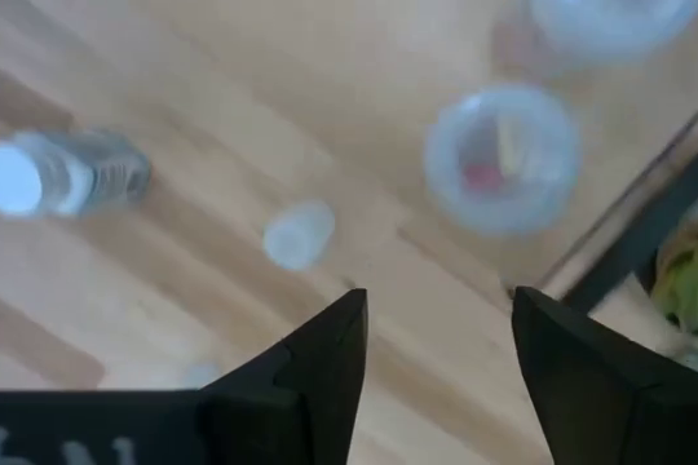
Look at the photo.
Question: If the image were rotated 180 degrees, which side of the translucent bottle @ [502, 146] would the white bottle @ [65, 175] be on, left or right?
Answer: Right

Question: Suppose the white bottle @ [65, 175] is pushed on its right side, camera view. Does it slide toward the translucent bottle @ [502, 146]?
Answer: No

